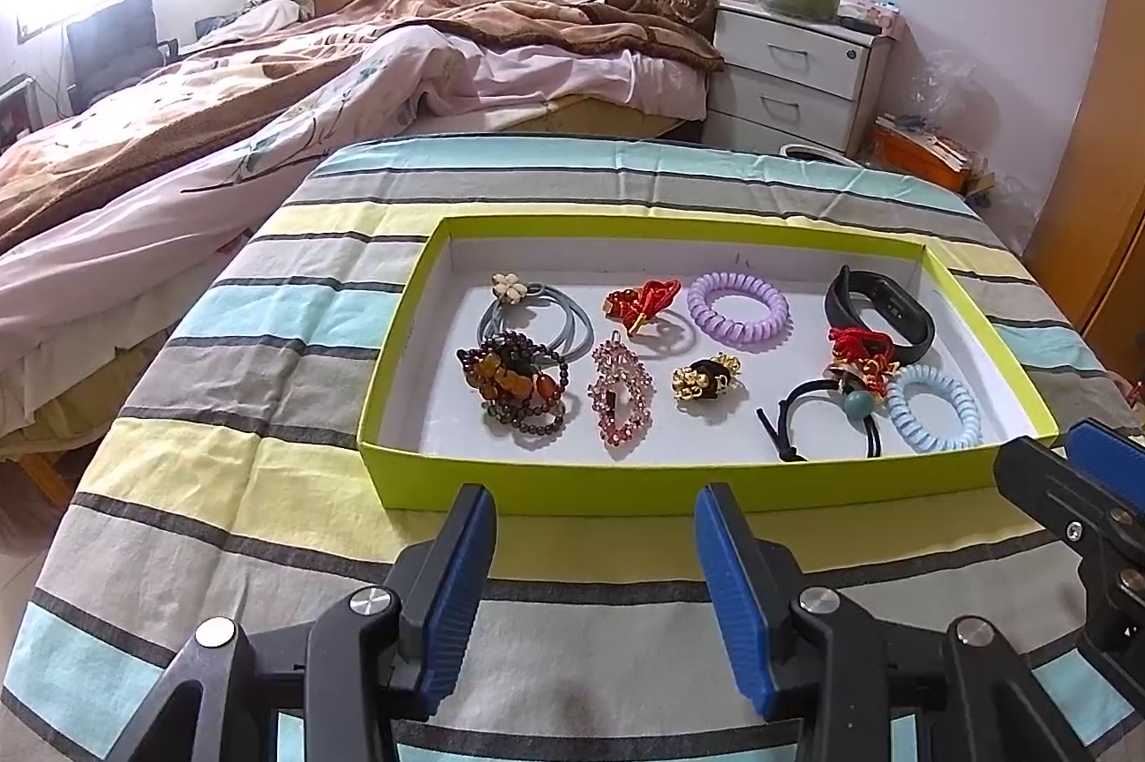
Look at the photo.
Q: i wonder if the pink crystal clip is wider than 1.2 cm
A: Yep.
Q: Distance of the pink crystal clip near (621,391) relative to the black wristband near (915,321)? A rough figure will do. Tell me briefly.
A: That's roughly 17 cm.
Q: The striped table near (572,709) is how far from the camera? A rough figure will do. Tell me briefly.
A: Approximately 13 cm.
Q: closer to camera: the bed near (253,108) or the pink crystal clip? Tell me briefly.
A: Pretty sure it's the pink crystal clip.
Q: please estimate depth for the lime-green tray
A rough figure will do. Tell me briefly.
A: Depth: 17 cm.
